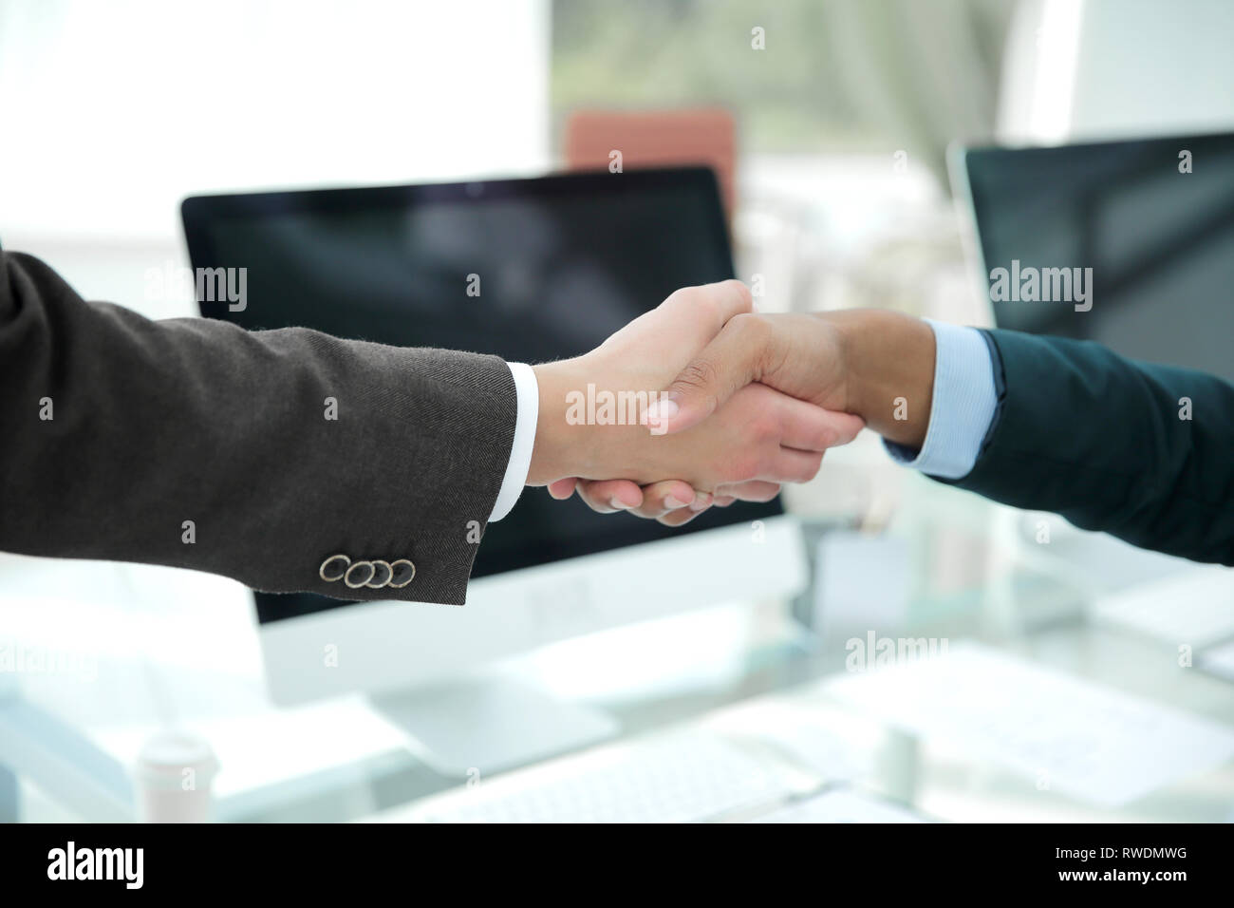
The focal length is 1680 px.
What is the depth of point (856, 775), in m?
1.184
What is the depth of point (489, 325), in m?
1.234
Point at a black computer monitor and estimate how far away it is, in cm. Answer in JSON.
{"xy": [518, 302], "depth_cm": 124.8}
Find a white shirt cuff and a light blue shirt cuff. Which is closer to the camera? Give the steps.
White shirt cuff: at (519, 440), depth ≈ 103.5 cm
Light blue shirt cuff: at (954, 406), depth ≈ 115.5 cm
Depths: 103.5 < 115.5
Closer: white shirt cuff
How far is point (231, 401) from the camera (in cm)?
94.6
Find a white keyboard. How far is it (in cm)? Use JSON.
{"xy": [627, 788], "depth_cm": 114.9}
